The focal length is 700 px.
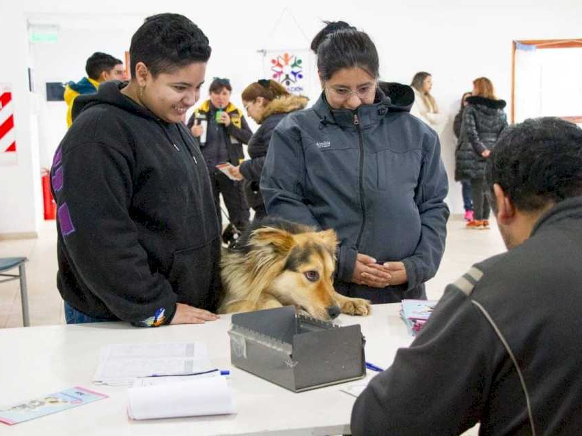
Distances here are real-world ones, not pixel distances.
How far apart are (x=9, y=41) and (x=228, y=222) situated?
10.8 feet

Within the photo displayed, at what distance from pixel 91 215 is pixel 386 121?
3.61ft

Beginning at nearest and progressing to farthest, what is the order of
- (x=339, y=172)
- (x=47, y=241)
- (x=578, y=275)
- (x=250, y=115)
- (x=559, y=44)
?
(x=578, y=275)
(x=339, y=172)
(x=250, y=115)
(x=47, y=241)
(x=559, y=44)

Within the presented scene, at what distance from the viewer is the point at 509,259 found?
3.84ft

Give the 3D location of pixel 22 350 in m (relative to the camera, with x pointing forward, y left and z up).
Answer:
(2.01, 0.77, -0.38)

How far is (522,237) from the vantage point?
1.31 meters

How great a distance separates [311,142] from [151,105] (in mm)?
600

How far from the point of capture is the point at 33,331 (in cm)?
220

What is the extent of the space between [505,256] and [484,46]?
897cm

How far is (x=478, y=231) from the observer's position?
341 inches

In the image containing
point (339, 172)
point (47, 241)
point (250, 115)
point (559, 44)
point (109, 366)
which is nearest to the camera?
point (109, 366)

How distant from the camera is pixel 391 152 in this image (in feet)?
8.00

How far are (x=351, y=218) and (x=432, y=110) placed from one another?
7.29 meters

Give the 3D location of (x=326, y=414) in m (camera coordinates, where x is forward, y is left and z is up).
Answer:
(1.54, -0.08, -0.43)

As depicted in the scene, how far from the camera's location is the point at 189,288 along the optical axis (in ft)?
7.32

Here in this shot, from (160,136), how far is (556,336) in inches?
54.1

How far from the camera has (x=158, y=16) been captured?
6.77 feet

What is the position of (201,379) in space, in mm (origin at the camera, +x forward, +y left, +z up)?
(1645, 212, -381)

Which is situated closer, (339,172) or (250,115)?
(339,172)

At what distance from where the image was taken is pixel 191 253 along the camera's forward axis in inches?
85.7

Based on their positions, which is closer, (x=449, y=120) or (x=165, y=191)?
(x=165, y=191)

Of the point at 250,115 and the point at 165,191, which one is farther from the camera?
the point at 250,115

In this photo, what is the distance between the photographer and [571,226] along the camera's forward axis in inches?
46.8
